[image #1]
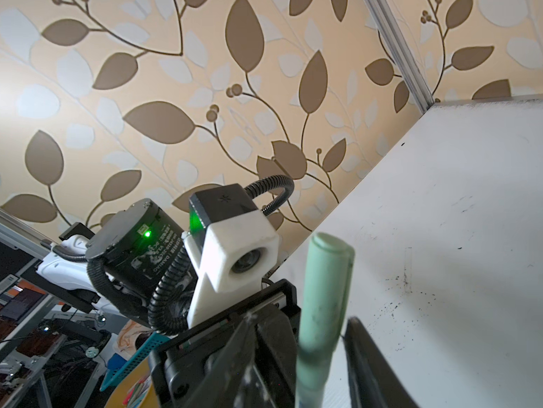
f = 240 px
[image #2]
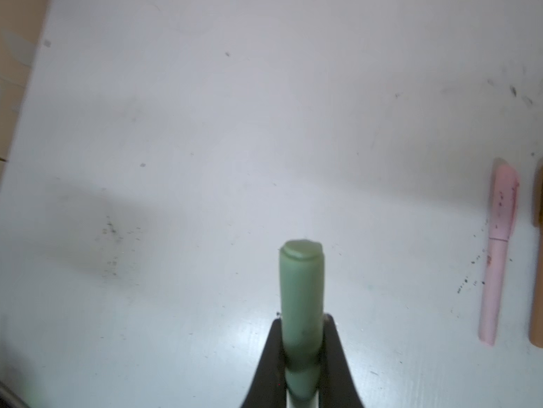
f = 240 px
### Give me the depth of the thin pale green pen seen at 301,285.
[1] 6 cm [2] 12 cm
1

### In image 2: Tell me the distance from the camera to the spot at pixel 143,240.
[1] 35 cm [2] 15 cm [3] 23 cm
1

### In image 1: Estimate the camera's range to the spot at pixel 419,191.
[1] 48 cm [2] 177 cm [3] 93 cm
1

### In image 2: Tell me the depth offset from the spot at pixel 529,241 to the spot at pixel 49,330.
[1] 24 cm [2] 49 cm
1

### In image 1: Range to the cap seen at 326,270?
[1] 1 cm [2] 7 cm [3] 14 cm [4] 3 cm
2

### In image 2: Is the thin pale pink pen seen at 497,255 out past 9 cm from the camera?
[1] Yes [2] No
1

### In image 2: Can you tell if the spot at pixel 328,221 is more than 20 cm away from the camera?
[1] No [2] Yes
2

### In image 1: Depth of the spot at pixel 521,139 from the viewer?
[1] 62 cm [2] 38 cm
2

